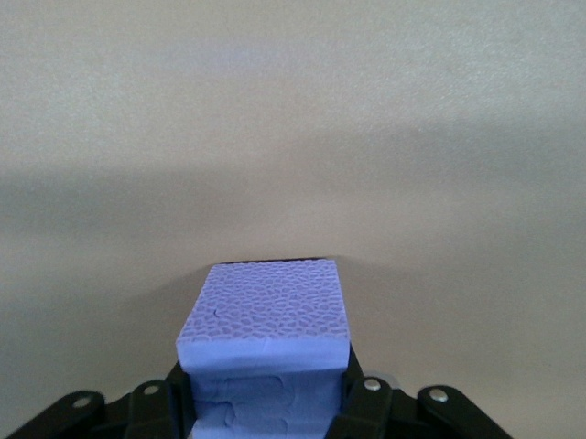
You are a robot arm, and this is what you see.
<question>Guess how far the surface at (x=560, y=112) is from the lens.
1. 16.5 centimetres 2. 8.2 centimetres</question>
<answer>1. 16.5 centimetres</answer>
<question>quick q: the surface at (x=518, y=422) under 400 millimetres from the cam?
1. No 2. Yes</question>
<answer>2. Yes</answer>
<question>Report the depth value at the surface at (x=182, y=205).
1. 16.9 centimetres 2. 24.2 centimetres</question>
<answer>1. 16.9 centimetres</answer>
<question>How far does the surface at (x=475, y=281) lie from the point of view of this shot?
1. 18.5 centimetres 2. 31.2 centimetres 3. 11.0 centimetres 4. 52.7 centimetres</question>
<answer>1. 18.5 centimetres</answer>
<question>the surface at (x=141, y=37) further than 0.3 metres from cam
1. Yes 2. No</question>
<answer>2. No</answer>
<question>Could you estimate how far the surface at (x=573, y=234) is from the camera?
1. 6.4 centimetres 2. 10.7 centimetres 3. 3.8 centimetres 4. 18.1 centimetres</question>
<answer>4. 18.1 centimetres</answer>
